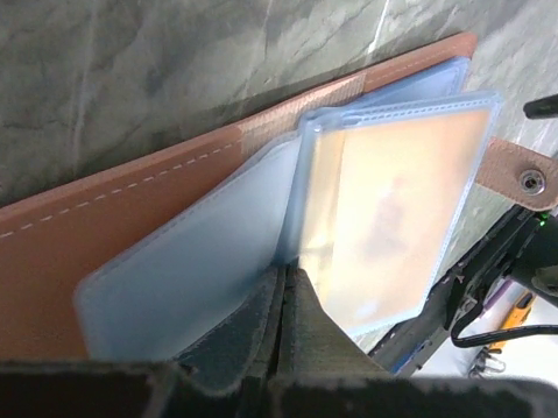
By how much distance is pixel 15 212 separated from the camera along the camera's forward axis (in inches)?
3.15

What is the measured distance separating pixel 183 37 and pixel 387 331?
24.1 centimetres

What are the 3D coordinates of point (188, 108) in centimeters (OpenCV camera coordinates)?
(-1.7, -1.9, 9.7)

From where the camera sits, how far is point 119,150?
9.0cm

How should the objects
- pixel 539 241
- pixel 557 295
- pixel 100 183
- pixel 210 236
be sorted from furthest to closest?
1. pixel 539 241
2. pixel 557 295
3. pixel 210 236
4. pixel 100 183

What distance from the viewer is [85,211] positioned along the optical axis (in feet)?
0.287

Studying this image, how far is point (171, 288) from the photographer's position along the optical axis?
4.32 inches

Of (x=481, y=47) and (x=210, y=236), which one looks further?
(x=481, y=47)

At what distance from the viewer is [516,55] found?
20.8 cm

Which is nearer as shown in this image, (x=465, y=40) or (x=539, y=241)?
(x=465, y=40)

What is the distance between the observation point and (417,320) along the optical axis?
13.10 inches

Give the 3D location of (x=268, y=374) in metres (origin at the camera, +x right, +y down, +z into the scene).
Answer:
(-0.001, 0.025, 0.076)

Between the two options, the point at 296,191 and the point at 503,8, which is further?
the point at 503,8

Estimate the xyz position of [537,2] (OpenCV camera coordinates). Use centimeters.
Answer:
(10.3, -8.2, 19.4)

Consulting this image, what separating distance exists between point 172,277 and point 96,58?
0.049 metres

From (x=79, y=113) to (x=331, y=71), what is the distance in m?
0.063

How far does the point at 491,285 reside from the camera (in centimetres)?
37.0

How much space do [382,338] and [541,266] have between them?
0.554 feet

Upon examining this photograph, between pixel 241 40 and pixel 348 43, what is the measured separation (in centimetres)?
3.5

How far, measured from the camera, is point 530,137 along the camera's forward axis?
298 millimetres

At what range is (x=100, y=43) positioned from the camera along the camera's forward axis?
0.078 m

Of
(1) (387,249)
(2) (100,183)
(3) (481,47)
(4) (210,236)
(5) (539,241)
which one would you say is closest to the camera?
(2) (100,183)

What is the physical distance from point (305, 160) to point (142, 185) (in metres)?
0.043
